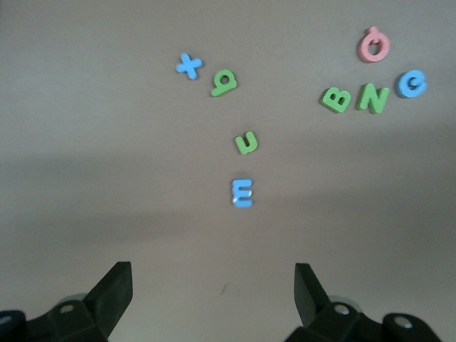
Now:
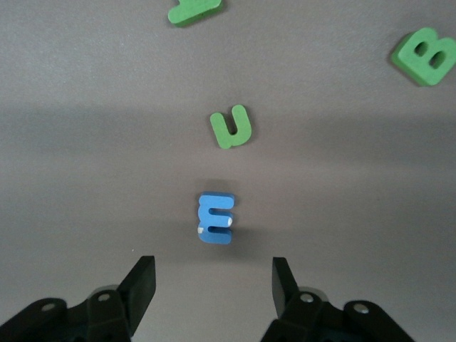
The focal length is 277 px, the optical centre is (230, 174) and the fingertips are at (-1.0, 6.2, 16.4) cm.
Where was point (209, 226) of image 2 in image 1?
[238, 197]
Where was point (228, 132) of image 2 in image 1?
[245, 146]
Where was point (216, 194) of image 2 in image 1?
[241, 179]
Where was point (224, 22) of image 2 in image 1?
[238, 92]
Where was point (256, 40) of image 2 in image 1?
[255, 99]
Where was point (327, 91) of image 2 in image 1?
[292, 120]
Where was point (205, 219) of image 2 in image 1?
[236, 193]
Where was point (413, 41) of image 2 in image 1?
[328, 93]
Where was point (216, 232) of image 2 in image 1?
[243, 200]
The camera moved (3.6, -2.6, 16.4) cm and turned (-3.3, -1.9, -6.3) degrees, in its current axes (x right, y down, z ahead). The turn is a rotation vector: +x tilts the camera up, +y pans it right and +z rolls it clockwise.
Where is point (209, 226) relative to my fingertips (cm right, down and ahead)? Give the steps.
In image 1: (238, 197)
Lens distortion: small
Without the rotation = (238, 197) rotated by (3.3, 1.9, 6.3) degrees = (245, 182)
Disparity in y = 182 − 226 = -44 px
Pixels from centre = 182 − 174 = 8 px
Depth = (focal length × move down − pixels from centre × move ahead) / disparity = (277 × (-2.6) − 8 × 16.4) / (-44) = (-720.2 − 131.2) / (-44) = -851.4 / (-44) = 19.3 cm
Right of the camera = (x − centre x) × depth / focal length = (209 − 230) × 19.3 / 277 = -1.5 cm
Down from the camera = (y − centre y) × depth / focal length = (226 − 174) × 19.3 / 277 = 3.6 cm
Offset = (right, down, depth) − fingertips = (-1.5, 3.6, 19.3) − (-1.0, 6.2, 16.4) = (-0.5, -2.6, 2.9) cm
If I closed now, would that point be between the fingertips? no
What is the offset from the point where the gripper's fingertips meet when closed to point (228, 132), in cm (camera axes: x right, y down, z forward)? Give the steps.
In image 1: (245, 146)
Lens distortion: small
Without the rotation = (245, 146) rotated by (3.3, 1.9, 6.3) degrees = (258, 132)
Disparity in x = 258 − 228 = 30 px
Pixels from centre = 258 − 230 = 28 px
Depth = (focal length × move right − pixels from centre × move ahead) / disparity = (277 × 3.6 − 28 × 16.4) / 30 = (997.2 − 459.2) / 30 = 538 / 30 = 17.9 cm
Right of the camera = (x − centre x) × depth / focal length = (228 − 230) × 17.9 / 277 = -0.1 cm
Down from the camera = (y − centre y) × depth / focal length = (132 − 174) × 17.9 / 277 = -2.7 cm
Offset = (right, down, depth) − fingertips = (-0.1, -2.7, 17.9) − (-1.0, 6.2, 16.4) = (0.9, -8.9, 1.5) cm
If I closed now, would that point be between the fingertips? no
